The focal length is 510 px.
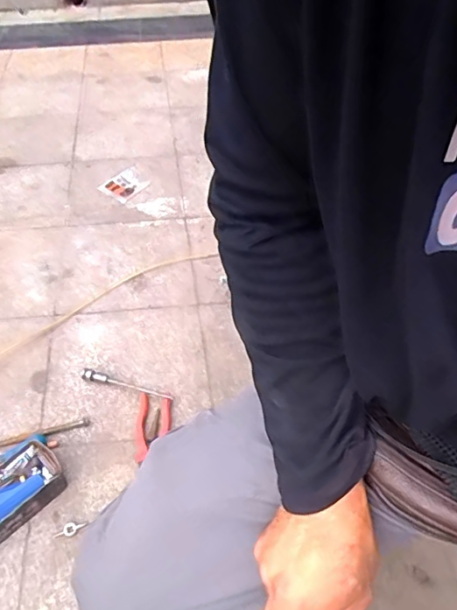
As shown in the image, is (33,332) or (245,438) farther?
(33,332)

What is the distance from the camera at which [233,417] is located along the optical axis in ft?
1.691

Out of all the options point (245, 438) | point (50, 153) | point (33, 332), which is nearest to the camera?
point (245, 438)

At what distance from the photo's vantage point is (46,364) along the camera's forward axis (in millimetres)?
939

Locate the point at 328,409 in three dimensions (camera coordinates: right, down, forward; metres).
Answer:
(0.075, 0.080, 0.396)

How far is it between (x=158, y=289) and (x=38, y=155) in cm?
70.8

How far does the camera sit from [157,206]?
1301 mm

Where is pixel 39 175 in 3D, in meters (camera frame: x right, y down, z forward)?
(-0.538, -0.370, 1.401)

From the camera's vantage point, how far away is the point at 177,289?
1098 mm

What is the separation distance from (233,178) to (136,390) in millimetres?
634

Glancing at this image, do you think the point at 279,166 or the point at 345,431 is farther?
the point at 345,431

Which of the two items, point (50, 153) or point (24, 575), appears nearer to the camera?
point (24, 575)

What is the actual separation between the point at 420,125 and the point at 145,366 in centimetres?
81.1

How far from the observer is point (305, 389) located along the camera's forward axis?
0.397m

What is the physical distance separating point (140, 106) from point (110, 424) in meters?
1.262

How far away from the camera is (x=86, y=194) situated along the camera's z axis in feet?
4.419

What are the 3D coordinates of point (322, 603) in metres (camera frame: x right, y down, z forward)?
(0.068, 0.220, 0.379)

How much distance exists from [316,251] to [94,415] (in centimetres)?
62.4

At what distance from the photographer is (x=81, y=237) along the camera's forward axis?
1226mm

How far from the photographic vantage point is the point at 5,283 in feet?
3.554

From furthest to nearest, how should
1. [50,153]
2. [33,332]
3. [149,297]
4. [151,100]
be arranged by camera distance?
[151,100] → [50,153] → [149,297] → [33,332]

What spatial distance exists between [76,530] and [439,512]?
1.812ft

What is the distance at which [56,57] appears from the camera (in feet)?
6.668
